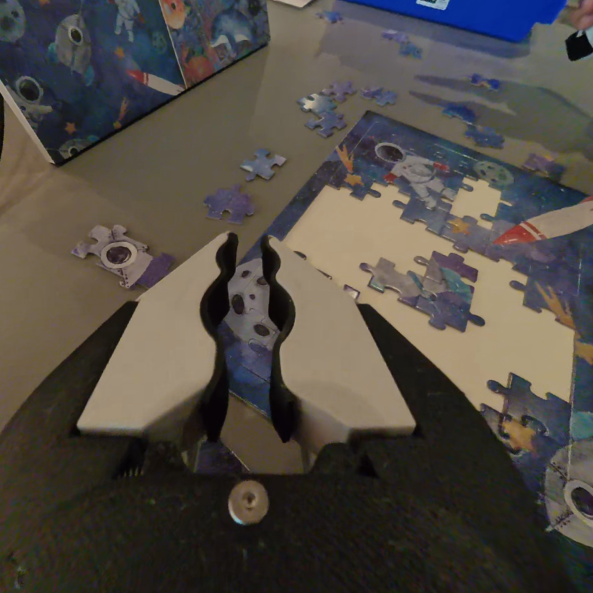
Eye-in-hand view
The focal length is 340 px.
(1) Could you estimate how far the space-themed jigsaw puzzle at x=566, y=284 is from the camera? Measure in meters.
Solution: 0.259 m or so.
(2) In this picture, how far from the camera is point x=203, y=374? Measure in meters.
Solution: 0.074 m or so.
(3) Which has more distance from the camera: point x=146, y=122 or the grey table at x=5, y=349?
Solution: Point x=146, y=122 is the farther one.
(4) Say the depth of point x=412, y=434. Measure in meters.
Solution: Approximately 0.070 m.
